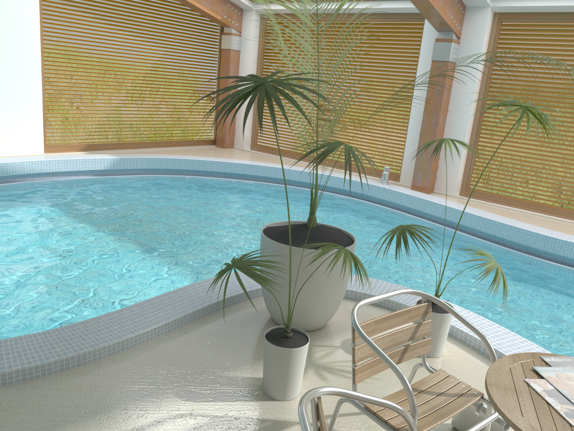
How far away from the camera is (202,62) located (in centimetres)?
1141

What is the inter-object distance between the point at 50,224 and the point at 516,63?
7356 millimetres

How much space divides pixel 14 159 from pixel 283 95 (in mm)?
7027

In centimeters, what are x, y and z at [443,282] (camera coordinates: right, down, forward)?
(168, 71, 532)

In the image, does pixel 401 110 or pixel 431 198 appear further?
pixel 401 110

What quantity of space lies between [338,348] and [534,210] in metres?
6.03

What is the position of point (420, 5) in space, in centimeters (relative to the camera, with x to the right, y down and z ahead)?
(193, -304, 720)

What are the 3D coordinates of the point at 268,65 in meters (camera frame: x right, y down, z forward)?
(-0.41, -3.40, 11.28)

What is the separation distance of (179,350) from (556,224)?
6.33 meters

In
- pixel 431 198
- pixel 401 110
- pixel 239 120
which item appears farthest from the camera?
pixel 239 120

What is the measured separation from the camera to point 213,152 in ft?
35.2

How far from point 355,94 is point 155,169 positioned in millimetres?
4206

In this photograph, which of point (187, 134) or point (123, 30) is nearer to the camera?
point (123, 30)

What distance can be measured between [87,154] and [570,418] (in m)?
8.52

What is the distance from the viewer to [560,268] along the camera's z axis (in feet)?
20.2

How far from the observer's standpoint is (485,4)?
771 cm

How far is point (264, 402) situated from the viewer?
8.67ft

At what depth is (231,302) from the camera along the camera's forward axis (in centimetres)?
369

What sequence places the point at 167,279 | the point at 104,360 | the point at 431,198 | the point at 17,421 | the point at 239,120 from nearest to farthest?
1. the point at 17,421
2. the point at 104,360
3. the point at 167,279
4. the point at 431,198
5. the point at 239,120

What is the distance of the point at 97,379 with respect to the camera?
2695 mm

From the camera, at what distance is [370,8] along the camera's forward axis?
357 inches

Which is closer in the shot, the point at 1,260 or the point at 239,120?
the point at 1,260

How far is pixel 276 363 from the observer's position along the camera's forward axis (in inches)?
102
